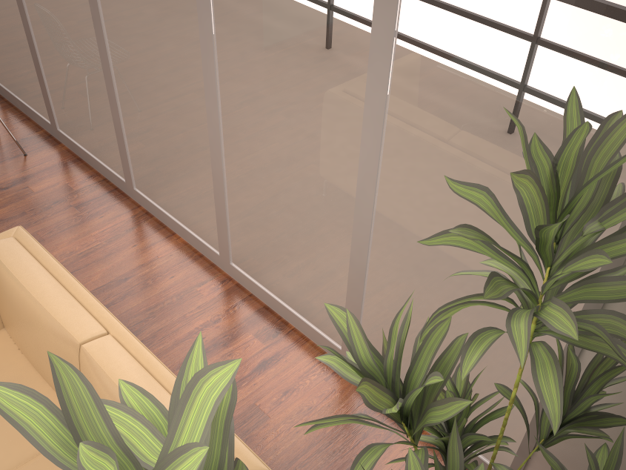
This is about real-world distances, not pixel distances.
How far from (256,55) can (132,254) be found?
5.77 ft

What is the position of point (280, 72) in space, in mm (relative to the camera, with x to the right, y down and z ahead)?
(-135, -670, 2803)

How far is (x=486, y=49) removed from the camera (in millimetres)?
2043

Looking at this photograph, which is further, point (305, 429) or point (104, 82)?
point (104, 82)

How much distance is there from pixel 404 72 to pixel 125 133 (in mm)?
2378

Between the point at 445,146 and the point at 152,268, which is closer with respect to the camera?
the point at 445,146

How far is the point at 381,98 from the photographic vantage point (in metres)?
2.44

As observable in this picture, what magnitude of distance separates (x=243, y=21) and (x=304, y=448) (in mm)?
1930

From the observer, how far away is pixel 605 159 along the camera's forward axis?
4.94 ft

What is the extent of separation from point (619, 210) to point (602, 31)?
1.83 feet

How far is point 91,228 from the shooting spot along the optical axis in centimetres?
429

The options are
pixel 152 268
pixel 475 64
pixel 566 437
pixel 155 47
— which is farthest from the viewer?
pixel 152 268

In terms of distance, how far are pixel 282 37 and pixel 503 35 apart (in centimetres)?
101

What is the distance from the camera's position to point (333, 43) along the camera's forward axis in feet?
8.22

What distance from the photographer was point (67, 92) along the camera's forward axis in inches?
180

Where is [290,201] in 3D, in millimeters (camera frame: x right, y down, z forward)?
(-106, -158, 3148)

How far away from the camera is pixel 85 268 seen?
13.1 ft

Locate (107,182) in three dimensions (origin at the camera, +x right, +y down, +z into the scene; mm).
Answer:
(-1458, -367, 4704)

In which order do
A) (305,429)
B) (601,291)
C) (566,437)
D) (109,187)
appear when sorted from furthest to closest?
(109,187)
(305,429)
(566,437)
(601,291)

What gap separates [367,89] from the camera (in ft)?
8.08

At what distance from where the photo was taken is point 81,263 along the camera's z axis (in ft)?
13.2

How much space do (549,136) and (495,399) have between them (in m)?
1.18

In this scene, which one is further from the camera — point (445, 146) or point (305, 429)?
point (305, 429)
